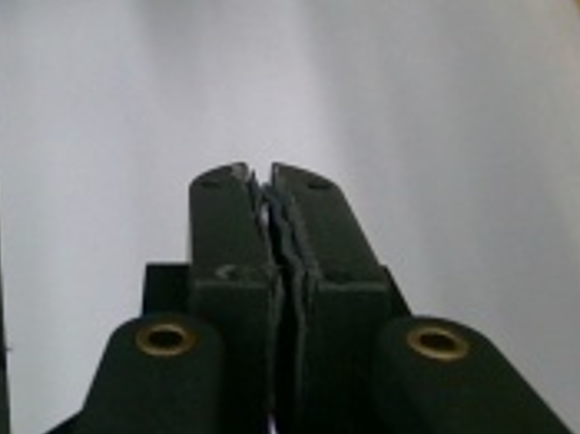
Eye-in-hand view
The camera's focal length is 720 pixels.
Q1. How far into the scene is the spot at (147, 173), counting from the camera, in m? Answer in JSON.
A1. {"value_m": 0.33}

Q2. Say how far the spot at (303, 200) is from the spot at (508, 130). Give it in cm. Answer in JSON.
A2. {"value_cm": 26}

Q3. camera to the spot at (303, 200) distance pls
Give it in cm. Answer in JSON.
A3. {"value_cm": 10}

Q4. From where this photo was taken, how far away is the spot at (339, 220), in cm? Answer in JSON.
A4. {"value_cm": 9}

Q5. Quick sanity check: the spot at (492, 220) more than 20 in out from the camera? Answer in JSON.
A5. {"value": false}

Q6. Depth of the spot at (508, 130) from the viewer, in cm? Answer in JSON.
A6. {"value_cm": 34}

